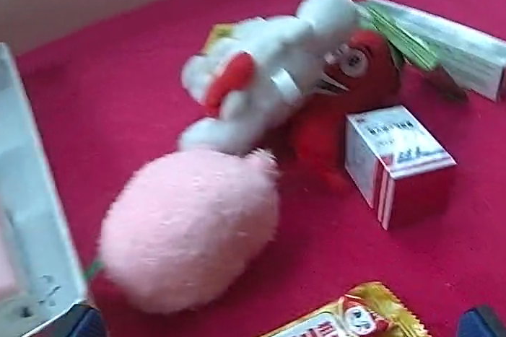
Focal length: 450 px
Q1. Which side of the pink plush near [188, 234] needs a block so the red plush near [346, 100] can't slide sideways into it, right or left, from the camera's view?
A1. right

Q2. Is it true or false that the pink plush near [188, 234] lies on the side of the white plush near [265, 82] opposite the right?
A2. true

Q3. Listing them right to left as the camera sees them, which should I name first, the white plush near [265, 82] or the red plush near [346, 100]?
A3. the red plush

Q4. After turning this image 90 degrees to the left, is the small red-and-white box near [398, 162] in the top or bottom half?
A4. top

